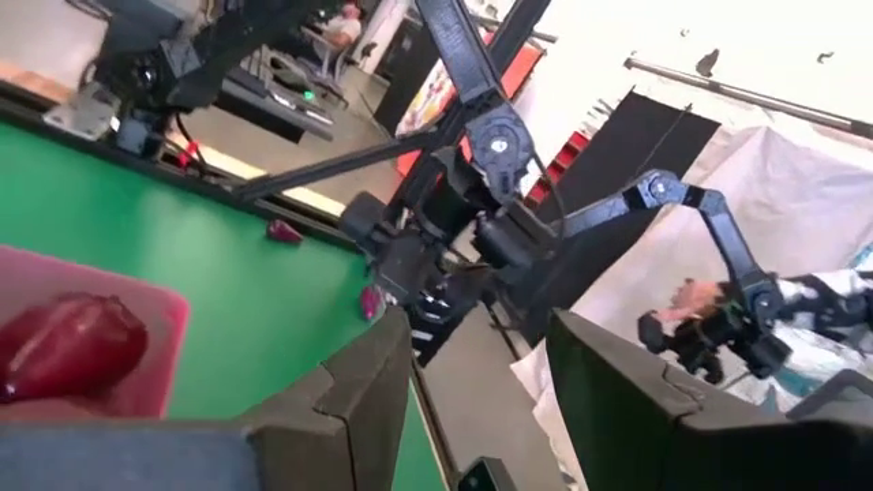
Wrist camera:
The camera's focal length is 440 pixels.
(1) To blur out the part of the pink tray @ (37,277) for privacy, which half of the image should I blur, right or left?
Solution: Left
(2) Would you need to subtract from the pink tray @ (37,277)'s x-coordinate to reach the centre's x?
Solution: No
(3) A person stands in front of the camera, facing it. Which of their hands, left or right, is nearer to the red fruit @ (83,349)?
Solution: Right
